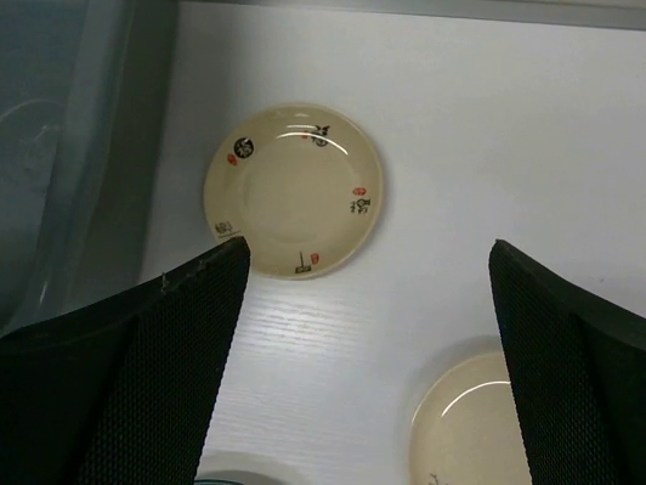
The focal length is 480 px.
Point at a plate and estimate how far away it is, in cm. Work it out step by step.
Location: (295, 178)
Opposite edges: (228, 136), (362, 242)
Span in the image = sqrt((362 - 228)^2 + (242 - 136)^2) = 171 px
True span: about 14.9 cm
Distance from the camera = focal length * true span / span in the image = 480 * 14.9 / 171 = 41.8 cm
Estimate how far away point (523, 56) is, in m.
0.439
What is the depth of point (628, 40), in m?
0.440
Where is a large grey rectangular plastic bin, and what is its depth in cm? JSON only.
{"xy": [55, 196], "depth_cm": 26.7}
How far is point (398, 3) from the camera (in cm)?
45.8
